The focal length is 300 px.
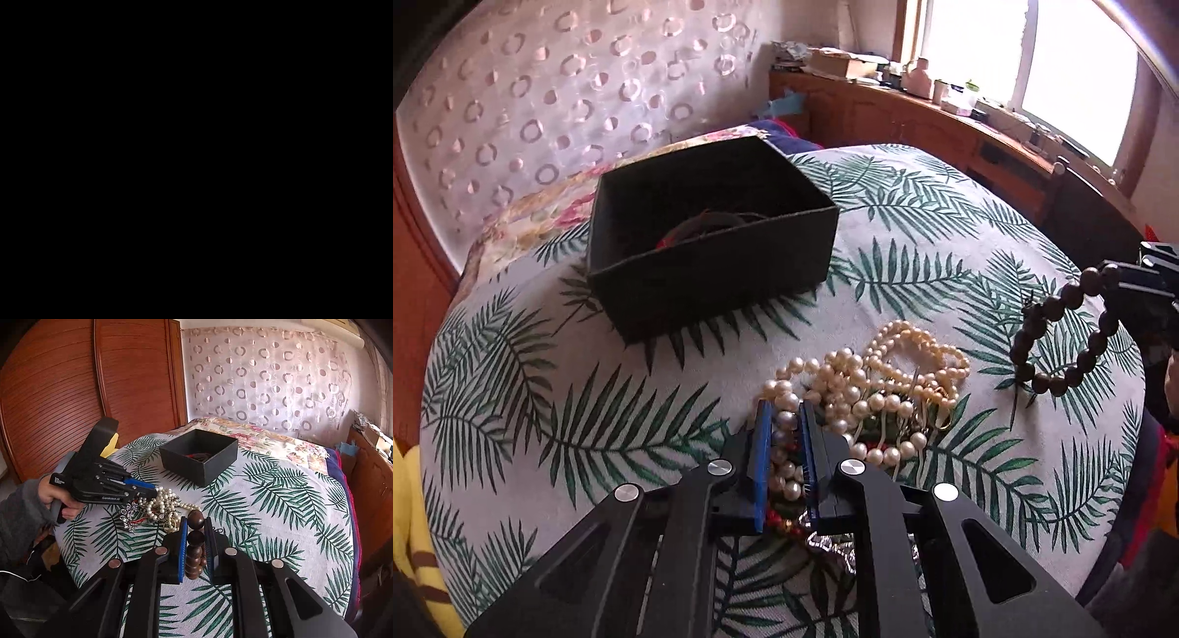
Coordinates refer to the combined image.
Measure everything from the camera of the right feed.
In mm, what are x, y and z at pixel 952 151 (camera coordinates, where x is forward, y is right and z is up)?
(979, 715, 791)

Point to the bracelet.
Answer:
[1066, 334]

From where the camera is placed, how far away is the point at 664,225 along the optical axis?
0.703 feet

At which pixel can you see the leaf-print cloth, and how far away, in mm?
(539,393), 135 mm

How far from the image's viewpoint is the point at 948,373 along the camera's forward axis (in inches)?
5.71

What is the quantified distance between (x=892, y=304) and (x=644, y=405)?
0.154 meters

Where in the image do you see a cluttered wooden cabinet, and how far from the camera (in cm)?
[883,113], 113.4 cm

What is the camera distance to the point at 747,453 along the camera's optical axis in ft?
0.284

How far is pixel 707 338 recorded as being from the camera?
0.162m

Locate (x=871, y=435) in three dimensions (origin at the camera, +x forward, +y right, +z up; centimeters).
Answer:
(12.7, 3.8, -4.6)

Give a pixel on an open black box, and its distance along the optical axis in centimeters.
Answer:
(707, 280), 14.5 centimeters

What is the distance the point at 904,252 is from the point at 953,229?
7.9cm

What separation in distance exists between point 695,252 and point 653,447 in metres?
0.093

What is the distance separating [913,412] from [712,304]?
0.117 meters

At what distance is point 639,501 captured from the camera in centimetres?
6.1

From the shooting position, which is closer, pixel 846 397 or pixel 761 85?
pixel 846 397

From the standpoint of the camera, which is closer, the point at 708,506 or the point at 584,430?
the point at 708,506

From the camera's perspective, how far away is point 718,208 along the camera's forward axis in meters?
0.222

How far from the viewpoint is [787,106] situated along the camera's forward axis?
1.412 m

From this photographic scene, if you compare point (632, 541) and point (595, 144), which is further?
point (595, 144)

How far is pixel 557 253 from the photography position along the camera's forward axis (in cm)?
20.7

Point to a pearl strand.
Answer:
(786, 441)
